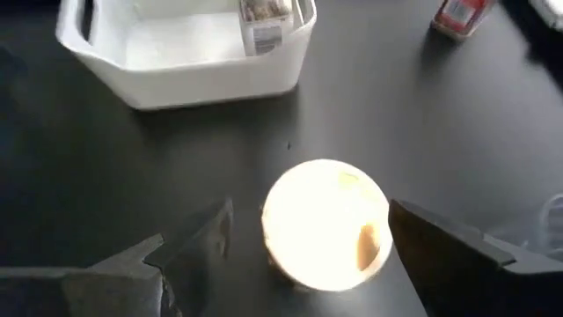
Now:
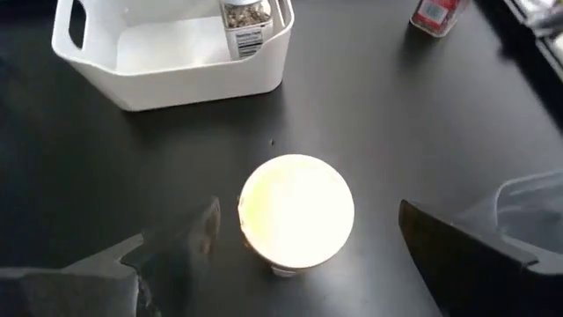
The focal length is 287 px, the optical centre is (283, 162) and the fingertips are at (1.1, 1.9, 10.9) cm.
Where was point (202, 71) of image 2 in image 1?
[216, 68]
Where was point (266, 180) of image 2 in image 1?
[287, 191]
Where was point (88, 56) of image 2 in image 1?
[97, 51]
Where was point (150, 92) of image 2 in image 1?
[161, 89]
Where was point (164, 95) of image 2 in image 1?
[175, 93]
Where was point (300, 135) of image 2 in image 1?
[317, 138]
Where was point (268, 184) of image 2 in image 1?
[290, 195]
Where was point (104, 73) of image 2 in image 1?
[113, 69]
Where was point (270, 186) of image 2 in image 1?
[292, 196]
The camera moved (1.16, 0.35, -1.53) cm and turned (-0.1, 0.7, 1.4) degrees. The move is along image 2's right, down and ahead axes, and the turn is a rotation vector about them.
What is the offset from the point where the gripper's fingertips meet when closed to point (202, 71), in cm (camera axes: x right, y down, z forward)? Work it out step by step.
Same point in image 1: (216, 68)
Lens distortion: small
Without the rotation = (216, 68) rotated by (0.1, -0.7, -1.4) degrees = (210, 69)
Disparity in x = 210 - 202 = 8 px, too small to triangulate
Estimated depth ≈ 25.5 cm
Right of the camera = (x - centre x) * depth / focal length = (202 - 283) * 25.5 / 287 = -7.2 cm
Down from the camera = (y - centre y) * depth / focal length = (71 - 162) * 25.5 / 287 = -8.1 cm
From the fingertips = (right, down, depth) - fingertips = (-7.2, -8.1, 25.5) - (1.1, 1.9, 10.9) = (-8.3, -10.0, 14.6) cm
If I closed now, would that point be between the fingertips? no
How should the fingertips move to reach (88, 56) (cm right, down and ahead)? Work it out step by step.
Same point in image 1: (97, 51)
Lens distortion: small
Without the rotation = (97, 51) rotated by (0.1, -0.7, -1.4) degrees = (89, 54)
Disparity in y = 54 - 56 = -2 px, too small to triangulate
Estimated depth ≈ 25.9 cm
Right of the camera ≈ -17.9 cm
Down from the camera ≈ -9.6 cm
From the fingertips = (right, down, depth) - fingertips = (-17.9, -9.6, 25.9) - (1.1, 1.9, 10.9) = (-19.0, -11.5, 15.0) cm
If I closed now, would that point be between the fingertips? no
